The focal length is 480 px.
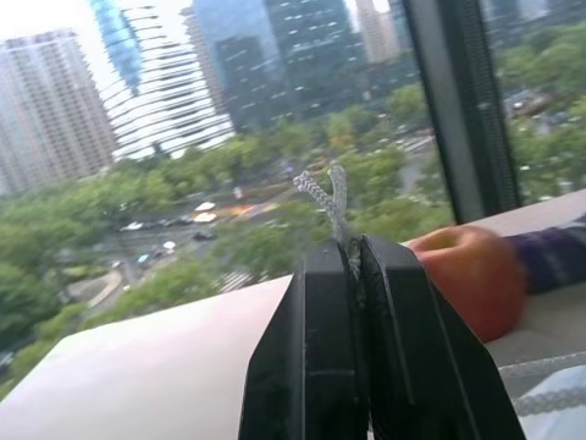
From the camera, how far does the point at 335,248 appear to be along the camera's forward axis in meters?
0.092

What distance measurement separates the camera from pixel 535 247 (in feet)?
1.133

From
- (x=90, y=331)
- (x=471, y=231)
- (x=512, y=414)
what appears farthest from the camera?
(x=90, y=331)

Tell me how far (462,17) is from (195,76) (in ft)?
1.941

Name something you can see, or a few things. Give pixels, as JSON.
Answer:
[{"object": "white cord", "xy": [338, 210]}]

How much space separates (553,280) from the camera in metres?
0.345

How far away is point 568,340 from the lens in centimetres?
29.5

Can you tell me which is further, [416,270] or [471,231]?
[471,231]

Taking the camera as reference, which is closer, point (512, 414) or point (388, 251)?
point (512, 414)

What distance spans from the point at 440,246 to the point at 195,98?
33.40 inches

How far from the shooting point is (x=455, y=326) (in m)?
0.068

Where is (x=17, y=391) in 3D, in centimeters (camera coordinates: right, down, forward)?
(-30.2, 18.9, 53.5)

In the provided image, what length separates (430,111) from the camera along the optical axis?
3.767ft

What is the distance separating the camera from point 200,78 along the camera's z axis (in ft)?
3.491

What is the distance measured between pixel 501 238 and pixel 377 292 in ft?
0.845

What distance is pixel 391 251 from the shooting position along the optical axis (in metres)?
0.085

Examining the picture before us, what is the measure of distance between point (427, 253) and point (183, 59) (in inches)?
34.10

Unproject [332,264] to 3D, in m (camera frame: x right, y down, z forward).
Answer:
(0.007, 0.008, 0.084)
